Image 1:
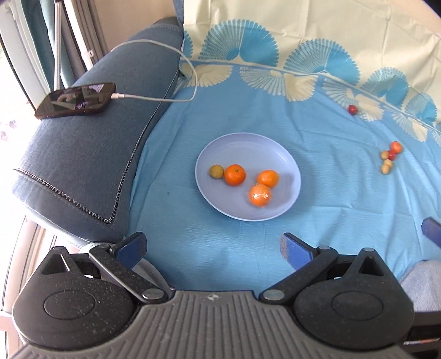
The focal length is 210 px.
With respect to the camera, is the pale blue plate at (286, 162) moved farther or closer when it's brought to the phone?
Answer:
Closer
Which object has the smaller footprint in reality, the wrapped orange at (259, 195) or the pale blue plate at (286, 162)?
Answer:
The wrapped orange
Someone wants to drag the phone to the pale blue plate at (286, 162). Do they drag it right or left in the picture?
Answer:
Right
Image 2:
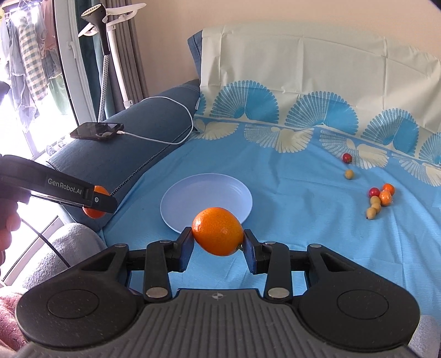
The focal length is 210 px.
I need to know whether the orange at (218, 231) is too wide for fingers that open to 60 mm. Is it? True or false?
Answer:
False
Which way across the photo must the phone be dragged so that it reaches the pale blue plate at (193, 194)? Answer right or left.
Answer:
Right
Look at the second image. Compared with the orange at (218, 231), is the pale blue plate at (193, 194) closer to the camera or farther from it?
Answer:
Farther
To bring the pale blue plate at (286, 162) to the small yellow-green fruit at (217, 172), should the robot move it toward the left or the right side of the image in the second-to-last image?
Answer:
Left
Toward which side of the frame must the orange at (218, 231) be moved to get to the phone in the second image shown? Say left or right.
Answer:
Left
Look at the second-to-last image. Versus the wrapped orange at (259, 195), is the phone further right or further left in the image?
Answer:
Left
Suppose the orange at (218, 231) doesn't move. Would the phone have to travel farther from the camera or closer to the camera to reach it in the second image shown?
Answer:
Closer
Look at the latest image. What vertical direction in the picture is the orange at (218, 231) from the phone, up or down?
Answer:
Down
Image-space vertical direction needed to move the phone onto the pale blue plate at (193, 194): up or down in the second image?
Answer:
Down
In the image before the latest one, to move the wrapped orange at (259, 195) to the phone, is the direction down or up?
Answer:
Up
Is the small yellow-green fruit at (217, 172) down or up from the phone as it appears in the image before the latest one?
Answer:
Down
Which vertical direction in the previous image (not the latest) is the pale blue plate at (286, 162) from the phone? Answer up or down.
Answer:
Down
